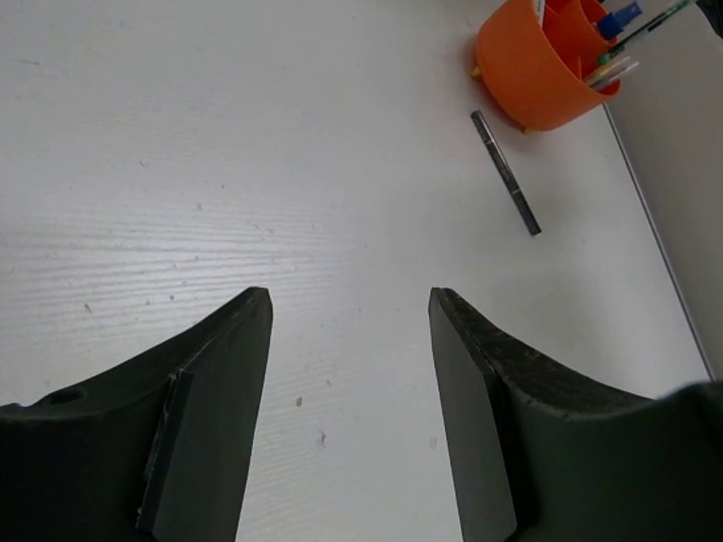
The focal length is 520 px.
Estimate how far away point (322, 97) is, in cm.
41.7
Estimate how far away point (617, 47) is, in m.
0.513
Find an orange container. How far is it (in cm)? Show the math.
Pixel: (538, 86)
Opposite edges: (509, 0), (570, 120)
Apparent size = √((570 - 509)² + (120 - 0)²) = 135 px
Real size ≈ 13.5 cm
Depth = focal length · real size / apparent size = 520 · 13.5 / 135 = 52.0 cm
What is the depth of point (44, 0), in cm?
31.0
